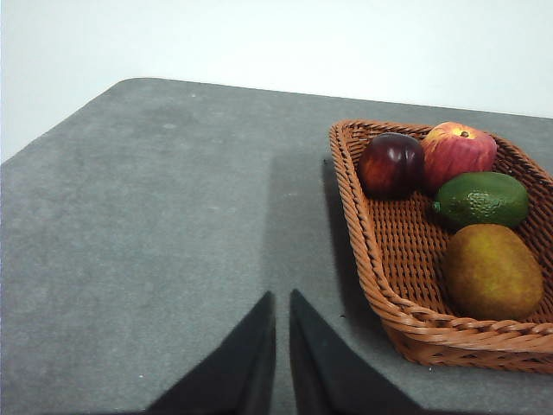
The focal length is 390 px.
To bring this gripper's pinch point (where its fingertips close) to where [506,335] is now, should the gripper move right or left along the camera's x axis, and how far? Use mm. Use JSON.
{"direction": "right", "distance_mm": 111}

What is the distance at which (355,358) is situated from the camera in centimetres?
8.3

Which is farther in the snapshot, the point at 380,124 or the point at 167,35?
the point at 167,35

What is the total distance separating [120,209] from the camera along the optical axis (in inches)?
14.05

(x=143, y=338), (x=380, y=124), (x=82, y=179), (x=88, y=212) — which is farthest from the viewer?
(x=380, y=124)

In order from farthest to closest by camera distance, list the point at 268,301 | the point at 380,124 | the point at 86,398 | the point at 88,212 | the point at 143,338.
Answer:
the point at 380,124 → the point at 88,212 → the point at 143,338 → the point at 86,398 → the point at 268,301

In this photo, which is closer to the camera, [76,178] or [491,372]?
[491,372]

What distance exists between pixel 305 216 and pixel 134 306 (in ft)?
0.569

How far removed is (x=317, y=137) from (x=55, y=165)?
319 millimetres

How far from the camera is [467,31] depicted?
2.136ft

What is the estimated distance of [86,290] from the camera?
0.272 m

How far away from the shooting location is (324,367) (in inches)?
3.12

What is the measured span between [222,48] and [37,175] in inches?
15.38

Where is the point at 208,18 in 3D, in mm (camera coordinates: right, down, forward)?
(-121, -309, 644)

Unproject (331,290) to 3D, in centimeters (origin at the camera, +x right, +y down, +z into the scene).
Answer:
(3.6, 6.1, 29.3)

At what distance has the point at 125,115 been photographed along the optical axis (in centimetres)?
54.9

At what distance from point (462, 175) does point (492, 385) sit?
17.9 cm

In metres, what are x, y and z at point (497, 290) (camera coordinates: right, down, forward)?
(0.133, 0.051, 0.245)

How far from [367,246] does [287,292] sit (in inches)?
2.88

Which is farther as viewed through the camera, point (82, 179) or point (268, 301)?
point (82, 179)

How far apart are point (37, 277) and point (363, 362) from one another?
27.3 centimetres

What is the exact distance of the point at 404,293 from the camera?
28.6 cm

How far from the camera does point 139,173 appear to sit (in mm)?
416

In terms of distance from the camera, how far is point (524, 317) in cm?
24.7

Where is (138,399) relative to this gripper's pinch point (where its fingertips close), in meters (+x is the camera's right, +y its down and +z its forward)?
(-0.078, 0.073, 0.088)

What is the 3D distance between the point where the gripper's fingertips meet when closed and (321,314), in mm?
158

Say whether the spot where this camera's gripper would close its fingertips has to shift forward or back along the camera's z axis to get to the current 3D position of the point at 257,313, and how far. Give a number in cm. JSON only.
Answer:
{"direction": "back", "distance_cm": 1.8}
